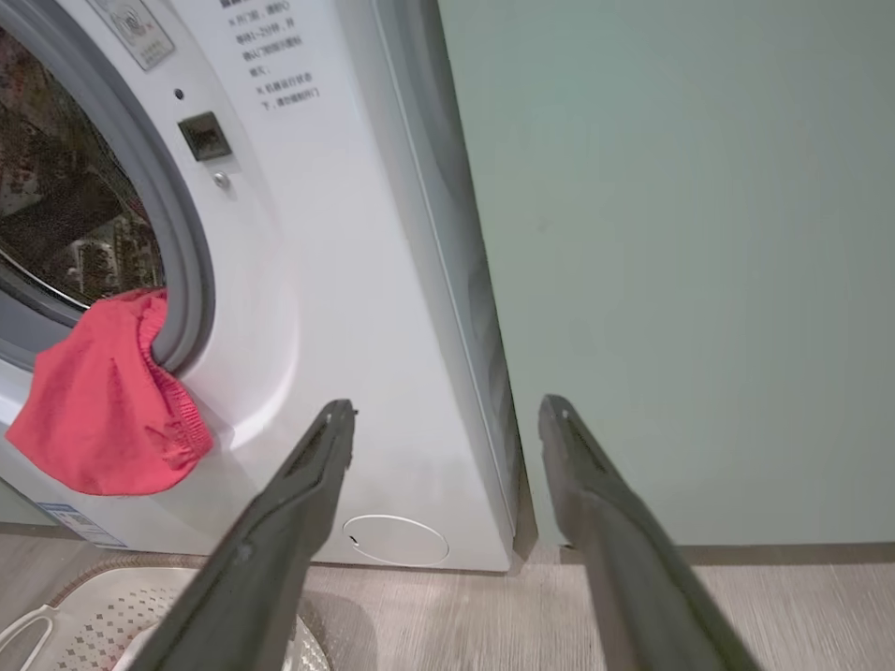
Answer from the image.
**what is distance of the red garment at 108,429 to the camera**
14.5 inches

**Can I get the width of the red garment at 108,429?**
5.5 inches

